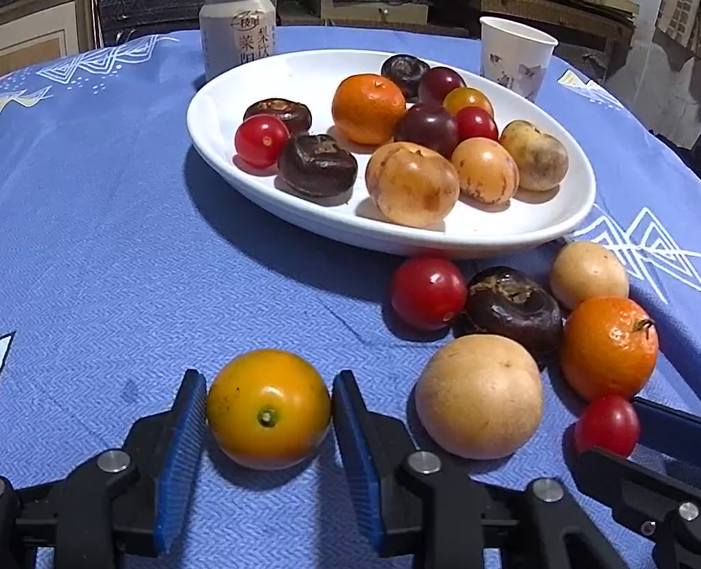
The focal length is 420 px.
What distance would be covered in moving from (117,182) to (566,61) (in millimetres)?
1529

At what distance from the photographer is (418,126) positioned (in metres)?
0.221

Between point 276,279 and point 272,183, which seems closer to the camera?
point 276,279

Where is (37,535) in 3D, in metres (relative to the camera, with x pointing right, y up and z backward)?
(-0.056, -0.049, -0.052)

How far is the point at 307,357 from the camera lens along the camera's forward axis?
0.510 feet

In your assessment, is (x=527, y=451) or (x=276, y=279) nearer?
(x=527, y=451)

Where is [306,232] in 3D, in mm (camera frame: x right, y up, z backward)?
(-21, 26, -204)

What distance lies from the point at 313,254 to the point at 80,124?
24.6 cm

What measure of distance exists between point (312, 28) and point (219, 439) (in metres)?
0.513

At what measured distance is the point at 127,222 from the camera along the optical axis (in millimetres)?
196

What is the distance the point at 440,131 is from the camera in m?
0.220

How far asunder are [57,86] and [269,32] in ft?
0.829

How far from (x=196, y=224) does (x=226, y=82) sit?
12.5cm

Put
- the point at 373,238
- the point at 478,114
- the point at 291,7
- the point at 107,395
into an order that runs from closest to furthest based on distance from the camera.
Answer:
the point at 107,395, the point at 373,238, the point at 478,114, the point at 291,7

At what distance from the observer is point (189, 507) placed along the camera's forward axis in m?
0.111

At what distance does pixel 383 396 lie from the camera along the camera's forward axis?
148 mm

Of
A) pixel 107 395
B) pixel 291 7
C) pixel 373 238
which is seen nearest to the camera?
pixel 107 395

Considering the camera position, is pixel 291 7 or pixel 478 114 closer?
pixel 478 114

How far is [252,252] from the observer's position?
0.625 feet

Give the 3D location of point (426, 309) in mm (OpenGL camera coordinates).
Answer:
(28, -9, -155)

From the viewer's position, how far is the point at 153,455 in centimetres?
7.7

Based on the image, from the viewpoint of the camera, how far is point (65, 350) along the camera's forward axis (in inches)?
5.52

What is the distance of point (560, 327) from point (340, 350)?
0.090m
